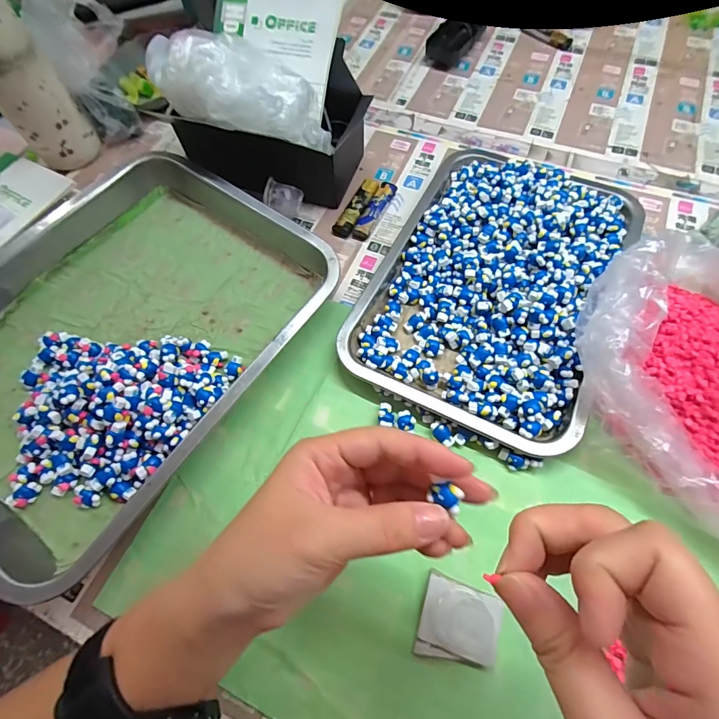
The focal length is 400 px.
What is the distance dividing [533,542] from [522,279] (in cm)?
26.3

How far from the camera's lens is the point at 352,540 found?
16.8 centimetres

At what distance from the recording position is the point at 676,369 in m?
0.317

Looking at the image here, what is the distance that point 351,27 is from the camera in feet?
2.010

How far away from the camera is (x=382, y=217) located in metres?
0.438

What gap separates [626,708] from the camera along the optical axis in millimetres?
122

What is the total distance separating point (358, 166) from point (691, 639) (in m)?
0.491

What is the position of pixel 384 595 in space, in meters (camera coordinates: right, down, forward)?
(0.018, 0.164, 0.277)

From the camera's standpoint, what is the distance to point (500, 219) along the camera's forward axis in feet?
1.253

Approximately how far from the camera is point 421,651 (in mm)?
259

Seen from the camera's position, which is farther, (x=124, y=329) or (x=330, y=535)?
(x=124, y=329)

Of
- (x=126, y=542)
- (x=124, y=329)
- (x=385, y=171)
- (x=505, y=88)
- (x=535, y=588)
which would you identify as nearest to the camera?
(x=535, y=588)

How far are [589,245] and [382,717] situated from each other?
405mm

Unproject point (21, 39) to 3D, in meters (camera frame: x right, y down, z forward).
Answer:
(-0.312, -0.296, 0.368)

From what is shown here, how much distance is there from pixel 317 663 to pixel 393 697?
5.1cm

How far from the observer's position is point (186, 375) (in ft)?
1.082

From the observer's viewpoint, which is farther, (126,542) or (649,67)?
(649,67)

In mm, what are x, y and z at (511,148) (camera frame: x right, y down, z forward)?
(183, -254, 479)

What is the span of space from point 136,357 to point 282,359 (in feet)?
0.401

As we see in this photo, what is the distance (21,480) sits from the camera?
31.3 centimetres

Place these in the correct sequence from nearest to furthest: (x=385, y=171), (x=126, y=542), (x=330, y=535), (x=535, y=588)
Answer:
(x=535, y=588)
(x=330, y=535)
(x=126, y=542)
(x=385, y=171)

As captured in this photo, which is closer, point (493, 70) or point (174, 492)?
point (174, 492)

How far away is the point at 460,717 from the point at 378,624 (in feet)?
0.227
